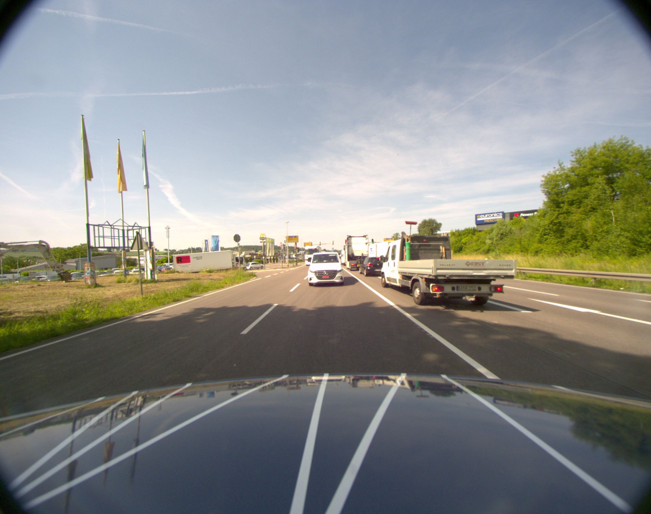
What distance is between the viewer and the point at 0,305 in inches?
348

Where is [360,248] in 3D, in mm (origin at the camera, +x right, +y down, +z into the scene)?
(3993, -1288, 27234)

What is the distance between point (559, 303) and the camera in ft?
26.3

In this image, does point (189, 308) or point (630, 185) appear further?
point (630, 185)

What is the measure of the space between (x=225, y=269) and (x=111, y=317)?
72.0ft

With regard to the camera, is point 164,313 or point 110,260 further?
point 110,260

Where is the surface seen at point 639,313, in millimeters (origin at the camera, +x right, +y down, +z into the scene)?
(8941, 1542, 6547)

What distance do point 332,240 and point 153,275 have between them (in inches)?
2147

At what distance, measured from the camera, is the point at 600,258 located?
20.2m

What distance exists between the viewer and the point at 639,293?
9609 millimetres

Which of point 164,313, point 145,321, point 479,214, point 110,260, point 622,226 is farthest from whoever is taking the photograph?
point 110,260

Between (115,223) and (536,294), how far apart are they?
82.9 feet

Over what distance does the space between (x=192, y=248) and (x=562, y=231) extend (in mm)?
60941

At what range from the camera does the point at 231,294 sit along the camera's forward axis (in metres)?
11.2

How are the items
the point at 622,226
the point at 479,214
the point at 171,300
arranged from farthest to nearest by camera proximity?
1. the point at 479,214
2. the point at 622,226
3. the point at 171,300

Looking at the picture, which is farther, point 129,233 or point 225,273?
point 225,273

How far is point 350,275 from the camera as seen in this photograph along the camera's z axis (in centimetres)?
1904

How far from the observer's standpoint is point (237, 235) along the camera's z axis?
26037mm

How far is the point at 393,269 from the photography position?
9226mm

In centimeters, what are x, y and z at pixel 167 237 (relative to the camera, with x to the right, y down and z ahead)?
(-4111, -573, 5894)

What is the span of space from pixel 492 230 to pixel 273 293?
49.8 meters

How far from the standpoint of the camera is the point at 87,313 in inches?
274

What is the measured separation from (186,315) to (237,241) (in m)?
20.1
